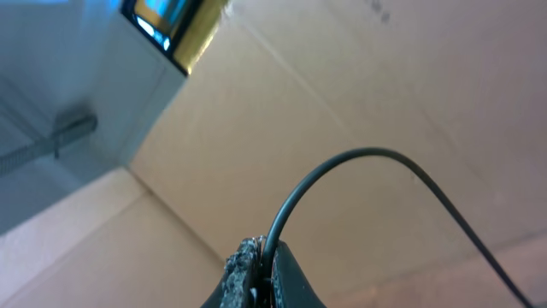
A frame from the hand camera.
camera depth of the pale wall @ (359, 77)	52.9 cm.
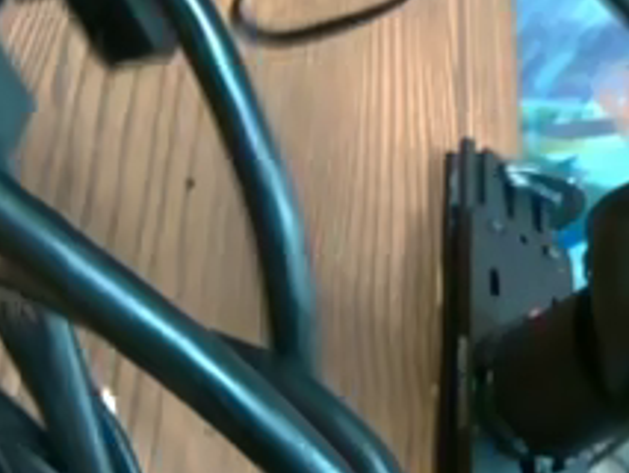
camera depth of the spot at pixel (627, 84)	100.9 cm.
